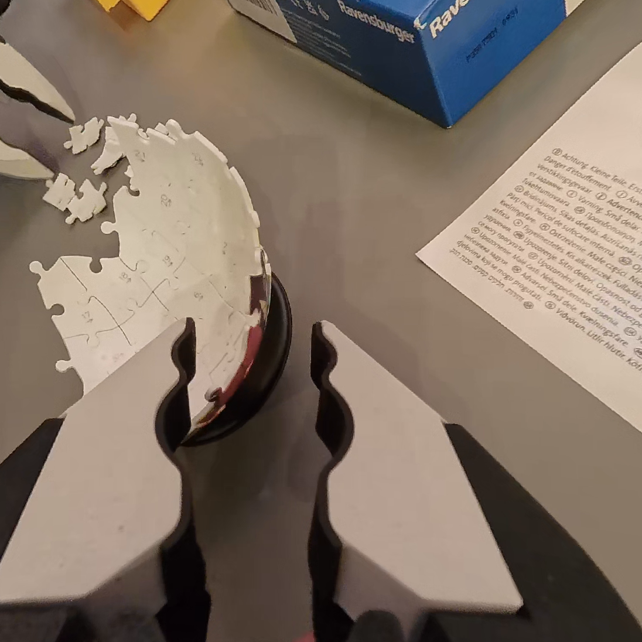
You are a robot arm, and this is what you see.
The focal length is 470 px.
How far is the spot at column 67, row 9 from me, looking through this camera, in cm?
45.2 cm
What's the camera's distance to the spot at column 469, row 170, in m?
0.191 m
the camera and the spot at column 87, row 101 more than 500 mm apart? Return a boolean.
False
